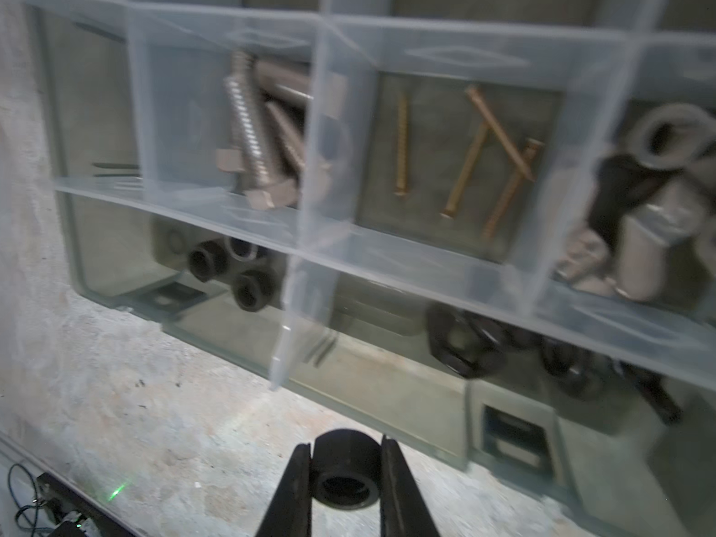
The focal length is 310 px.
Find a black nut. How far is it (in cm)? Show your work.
Location: (345, 465)
Opposite edges: (346, 429), (346, 509)
Size in pixels = 509 − 429 = 80 px
Real size ≈ 2.4 cm
Distance = focal length × real size ÷ size in pixels = 310 × 2.4 ÷ 80 = 9.3 cm
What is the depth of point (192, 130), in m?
0.138
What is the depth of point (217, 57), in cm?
13.9
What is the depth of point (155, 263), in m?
0.218
